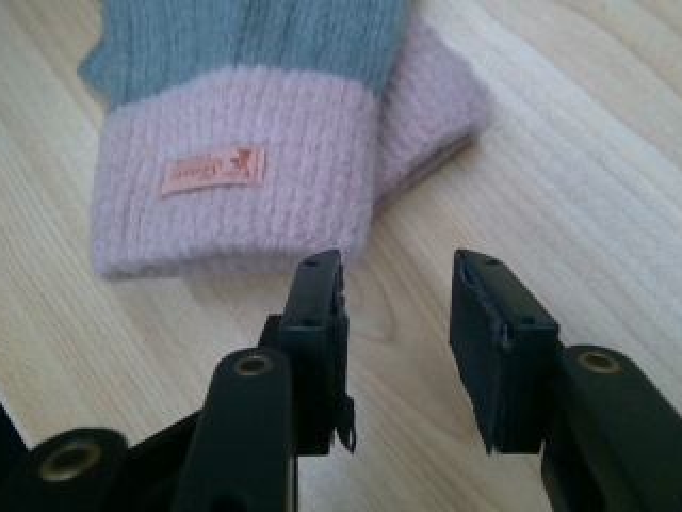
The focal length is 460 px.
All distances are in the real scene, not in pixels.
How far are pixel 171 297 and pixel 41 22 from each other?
12.1 centimetres

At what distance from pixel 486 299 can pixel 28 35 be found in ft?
0.65

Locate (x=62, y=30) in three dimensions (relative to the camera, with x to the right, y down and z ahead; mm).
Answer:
(-105, -85, 177)

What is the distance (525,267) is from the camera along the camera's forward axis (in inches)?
5.47

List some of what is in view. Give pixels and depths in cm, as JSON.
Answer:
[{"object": "pink cuff", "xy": [235, 201], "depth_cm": 11.8}]

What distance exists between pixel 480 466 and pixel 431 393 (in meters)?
0.03

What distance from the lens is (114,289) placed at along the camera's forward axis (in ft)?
0.52

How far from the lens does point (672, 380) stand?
128 millimetres

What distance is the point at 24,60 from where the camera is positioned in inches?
7.03

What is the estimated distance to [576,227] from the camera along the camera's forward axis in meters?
0.14

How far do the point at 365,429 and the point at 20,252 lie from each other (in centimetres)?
13.5

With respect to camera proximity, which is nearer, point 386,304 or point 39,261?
point 386,304

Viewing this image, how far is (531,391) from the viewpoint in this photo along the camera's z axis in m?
0.07

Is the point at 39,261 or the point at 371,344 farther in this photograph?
the point at 39,261

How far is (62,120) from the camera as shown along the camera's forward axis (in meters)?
0.17

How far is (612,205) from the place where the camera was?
137 mm

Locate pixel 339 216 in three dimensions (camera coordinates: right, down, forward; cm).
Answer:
(0.0, -1.0, 11.8)
